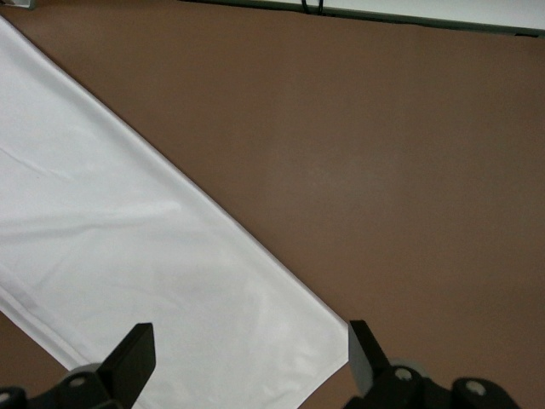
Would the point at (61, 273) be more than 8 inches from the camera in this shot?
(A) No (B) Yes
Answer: (B) Yes
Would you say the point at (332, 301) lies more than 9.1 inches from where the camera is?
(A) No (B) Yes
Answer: (B) Yes
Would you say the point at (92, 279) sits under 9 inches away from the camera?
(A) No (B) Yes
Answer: (A) No
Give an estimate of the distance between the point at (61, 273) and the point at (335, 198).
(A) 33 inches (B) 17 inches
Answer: (B) 17 inches
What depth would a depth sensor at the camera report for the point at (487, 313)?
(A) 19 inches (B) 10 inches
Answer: (A) 19 inches
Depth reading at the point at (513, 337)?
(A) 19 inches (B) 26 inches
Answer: (A) 19 inches
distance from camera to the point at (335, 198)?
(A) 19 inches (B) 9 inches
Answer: (A) 19 inches
